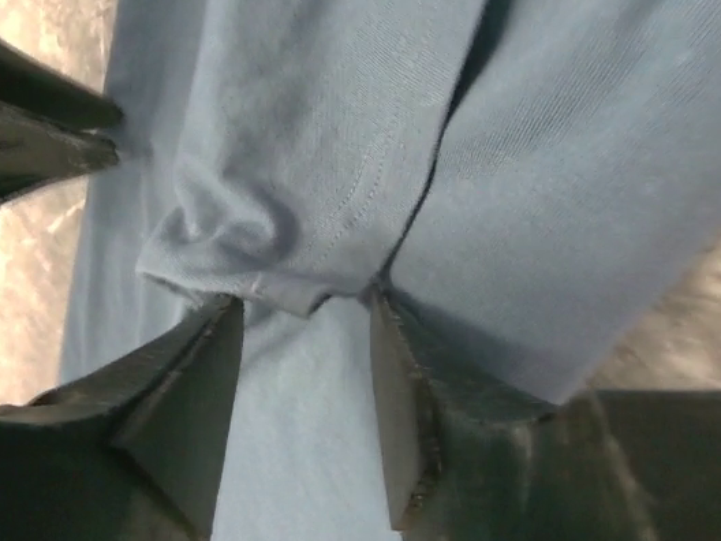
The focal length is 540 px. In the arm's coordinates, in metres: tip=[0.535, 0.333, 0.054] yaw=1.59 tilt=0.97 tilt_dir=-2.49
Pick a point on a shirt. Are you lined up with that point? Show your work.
Shirt: pixel (327, 74)
Where the gripper would land if lowered vertically: (330, 293)
Error right in the image ≈ 0.000 m
Error up in the image ≈ 0.062 m
Image right, in the arm's axes = (cos(yaw), sin(yaw)) = (cos(1.59), sin(1.59)) = (-0.019, 1.000)
Image up, in the arm's axes = (-sin(yaw), cos(yaw)) = (-1.000, -0.019)
Move = error right * image right + error up * image up = 0.000 * (-0.019, 1.000) + 0.062 * (-1.000, -0.019) = (-0.062, -0.001) m
New position = tip + move = (0.535, 0.333) + (-0.062, -0.001) = (0.473, 0.332) m
Distance to move = sqrt((-0.062)^2 + (-0.001)^2) = 0.062 m
Lined up (within 0.02 m)? 0.062 >= 0.02, so no
